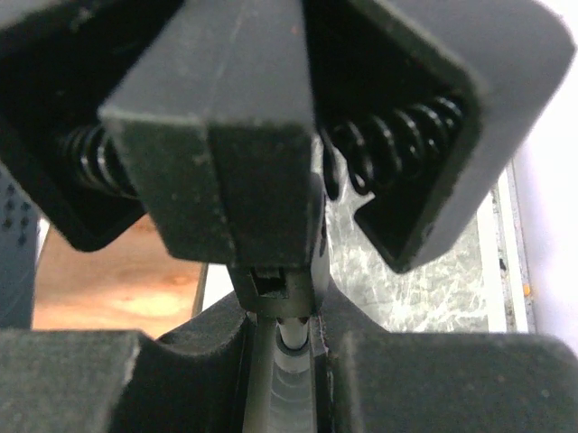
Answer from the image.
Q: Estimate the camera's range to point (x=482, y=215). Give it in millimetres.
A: 375
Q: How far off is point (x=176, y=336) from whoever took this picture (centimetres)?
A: 7
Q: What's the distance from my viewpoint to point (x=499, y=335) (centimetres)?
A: 3
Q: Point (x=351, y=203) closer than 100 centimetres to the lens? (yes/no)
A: yes
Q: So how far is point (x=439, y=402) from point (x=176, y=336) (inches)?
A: 2
